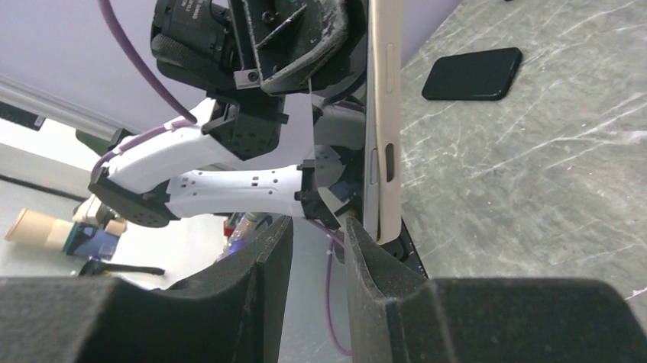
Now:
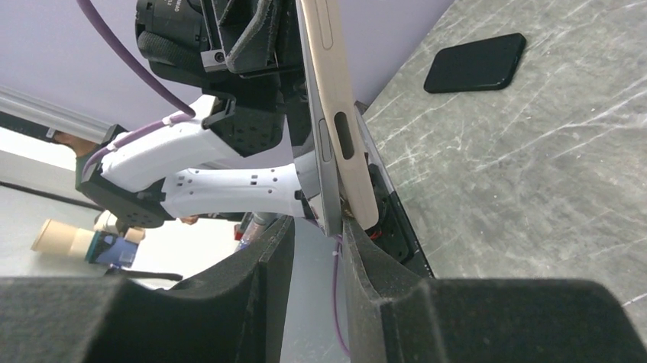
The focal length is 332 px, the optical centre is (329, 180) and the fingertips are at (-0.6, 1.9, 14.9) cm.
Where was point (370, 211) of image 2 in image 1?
[395, 224]
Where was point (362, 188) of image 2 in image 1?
[394, 206]
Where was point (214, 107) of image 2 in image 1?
[213, 112]
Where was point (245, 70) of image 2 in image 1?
[276, 91]
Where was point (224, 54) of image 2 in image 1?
[260, 76]
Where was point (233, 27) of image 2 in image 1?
[270, 51]
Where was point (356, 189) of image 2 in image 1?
[389, 207]
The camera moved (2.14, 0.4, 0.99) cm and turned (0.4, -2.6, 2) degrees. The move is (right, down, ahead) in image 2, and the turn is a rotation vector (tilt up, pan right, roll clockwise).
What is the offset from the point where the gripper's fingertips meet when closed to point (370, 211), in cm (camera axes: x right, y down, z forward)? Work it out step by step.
Match in image 1: (395, 224)
Lens distortion: small
Corrected for the turn = (395, 224) rotated by (-0.4, 2.6, -2) degrees = (412, 224)
Parallax in x = 412 - 370 = 42 px
Pixels from centre = 412 - 329 = 83 px
Depth = (focal length * move right - pixels from centre * move ahead) / parallax = (332 * 2.14 - 83 * 0.99) / 42 = (710.48 - 82.17) / 42 = 628.31 / 42 = 15.0 cm
Right of the camera = (x - centre x) * depth / focal length = (370 - 329) * 15.0 / 332 = 1.9 cm
Down from the camera = (y - centre y) * depth / focal length = (211 - 180) * 15.0 / 332 = 1.4 cm
Offset = (right, down, depth) - fingertips = (1.9, 1.4, 15.0) - (-0.6, 1.9, 14.9) = (2.5, -0.5, 0.1) cm
Between the fingers? maybe
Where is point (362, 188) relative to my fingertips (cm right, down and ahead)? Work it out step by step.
Match in image 1: (394, 206)
Lens distortion: small
Corrected for the turn = (394, 206) rotated by (-0.4, 2.6, -2) degrees = (411, 206)
Parallax in x = 411 - 362 = 49 px
Pixels from centre = 411 - 329 = 82 px
Depth = (focal length * move right - pixels from centre * move ahead) / parallax = (332 * 2.14 - 82 * 0.99) / 49 = (710.48 - 81.18) / 49 = 629.3 / 49 = 12.8 cm
Right of the camera = (x - centre x) * depth / focal length = (362 - 329) * 12.8 / 332 = 1.3 cm
Down from the camera = (y - centre y) * depth / focal length = (188 - 180) * 12.8 / 332 = 0.3 cm
Offset = (right, down, depth) - fingertips = (1.3, 0.3, 12.8) - (-0.6, 1.9, 14.9) = (1.9, -1.6, -2.1) cm
Between the fingers? no
